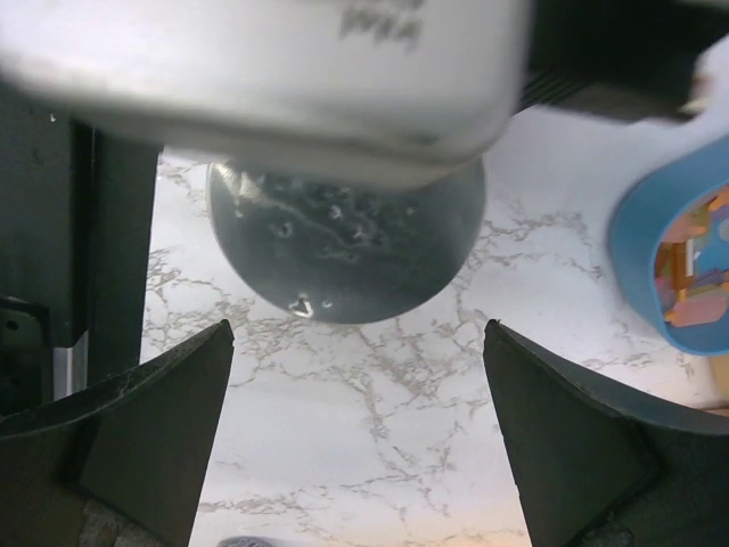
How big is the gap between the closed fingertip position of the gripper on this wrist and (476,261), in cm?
12.8

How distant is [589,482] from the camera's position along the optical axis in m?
0.080

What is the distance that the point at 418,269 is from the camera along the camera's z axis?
0.140 m

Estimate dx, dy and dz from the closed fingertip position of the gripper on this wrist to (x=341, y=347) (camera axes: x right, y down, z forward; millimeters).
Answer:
(-11, 24, 126)

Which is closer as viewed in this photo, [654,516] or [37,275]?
[654,516]

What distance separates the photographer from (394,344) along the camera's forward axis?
0.905 ft

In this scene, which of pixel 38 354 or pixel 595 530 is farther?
pixel 38 354

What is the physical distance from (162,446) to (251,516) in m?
0.284

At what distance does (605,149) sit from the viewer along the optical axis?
0.231 m

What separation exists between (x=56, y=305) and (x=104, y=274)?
0.030m

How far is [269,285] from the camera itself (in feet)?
0.460

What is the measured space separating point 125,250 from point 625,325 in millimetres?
305

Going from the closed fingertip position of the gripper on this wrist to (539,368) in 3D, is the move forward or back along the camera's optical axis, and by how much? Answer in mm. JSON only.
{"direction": "back", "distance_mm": 47}

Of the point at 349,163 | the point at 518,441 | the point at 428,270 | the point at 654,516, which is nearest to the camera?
the point at 349,163

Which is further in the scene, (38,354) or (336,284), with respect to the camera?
(38,354)

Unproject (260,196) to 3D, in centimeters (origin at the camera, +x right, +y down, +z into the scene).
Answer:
(-3.0, -2.2, 12.9)

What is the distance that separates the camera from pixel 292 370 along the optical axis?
28.0 centimetres

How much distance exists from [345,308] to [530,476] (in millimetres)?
71

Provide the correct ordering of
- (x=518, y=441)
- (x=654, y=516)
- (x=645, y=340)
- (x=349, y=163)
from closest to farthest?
(x=349, y=163) < (x=654, y=516) < (x=518, y=441) < (x=645, y=340)

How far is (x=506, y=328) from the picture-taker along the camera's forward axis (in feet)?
0.437

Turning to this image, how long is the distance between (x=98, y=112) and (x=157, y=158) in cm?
21.2

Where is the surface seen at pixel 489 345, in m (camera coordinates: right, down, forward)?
(0.041, 0.023, 0.144)

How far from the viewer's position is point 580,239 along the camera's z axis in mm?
252

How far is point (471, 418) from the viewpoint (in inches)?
12.05

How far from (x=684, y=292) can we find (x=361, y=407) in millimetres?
202

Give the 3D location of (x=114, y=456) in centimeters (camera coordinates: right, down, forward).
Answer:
(-4.5, 3.3, 7.9)

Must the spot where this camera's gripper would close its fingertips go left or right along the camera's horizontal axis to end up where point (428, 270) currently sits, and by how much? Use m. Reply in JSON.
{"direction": "right", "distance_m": 0.023}
